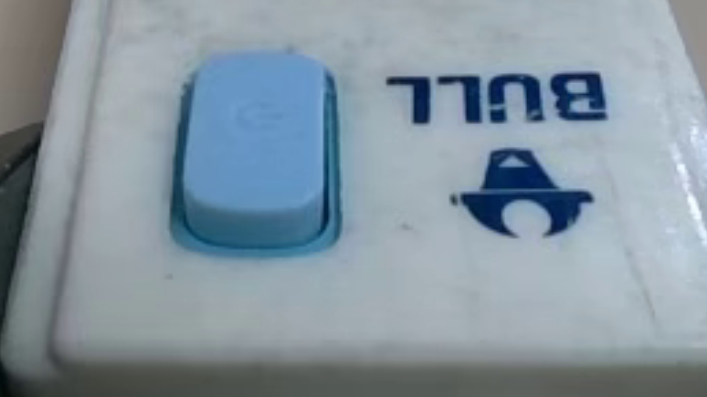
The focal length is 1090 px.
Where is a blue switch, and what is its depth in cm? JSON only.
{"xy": [256, 138], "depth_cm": 8.2}
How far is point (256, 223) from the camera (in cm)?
7.8
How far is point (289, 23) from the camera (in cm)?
9.6
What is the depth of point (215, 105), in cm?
8.5
